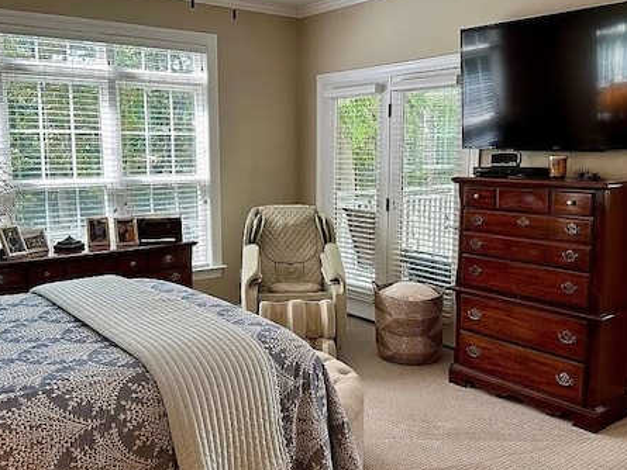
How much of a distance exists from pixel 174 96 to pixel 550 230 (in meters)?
3.15

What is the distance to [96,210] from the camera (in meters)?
4.69

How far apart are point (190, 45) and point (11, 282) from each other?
7.97 feet

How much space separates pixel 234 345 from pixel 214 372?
0.14m

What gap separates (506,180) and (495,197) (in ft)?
0.47

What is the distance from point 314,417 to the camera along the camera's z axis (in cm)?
216

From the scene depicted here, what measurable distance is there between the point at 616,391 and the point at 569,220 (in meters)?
1.04

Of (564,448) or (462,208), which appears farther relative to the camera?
(462,208)

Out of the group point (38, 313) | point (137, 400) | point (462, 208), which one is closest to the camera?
point (137, 400)

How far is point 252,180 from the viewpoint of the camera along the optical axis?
18.3 feet

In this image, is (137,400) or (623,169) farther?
(623,169)

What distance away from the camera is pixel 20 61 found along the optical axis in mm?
4236

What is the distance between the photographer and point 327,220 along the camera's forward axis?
4.87 metres

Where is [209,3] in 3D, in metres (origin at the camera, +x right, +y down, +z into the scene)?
(-0.89, -1.96, 5.07)

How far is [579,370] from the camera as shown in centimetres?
340

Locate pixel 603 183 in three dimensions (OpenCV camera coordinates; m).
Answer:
(1.51, -0.27, 3.24)

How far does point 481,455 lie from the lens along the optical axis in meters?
3.13

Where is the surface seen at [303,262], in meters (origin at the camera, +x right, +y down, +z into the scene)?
(-0.08, 0.22, 4.84)

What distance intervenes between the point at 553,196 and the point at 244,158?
2.88 meters

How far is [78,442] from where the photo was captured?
170 centimetres

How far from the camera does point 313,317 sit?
14.0ft

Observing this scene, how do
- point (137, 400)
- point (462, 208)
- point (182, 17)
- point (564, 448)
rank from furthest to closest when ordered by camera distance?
point (182, 17), point (462, 208), point (564, 448), point (137, 400)

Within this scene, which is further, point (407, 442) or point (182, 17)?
point (182, 17)
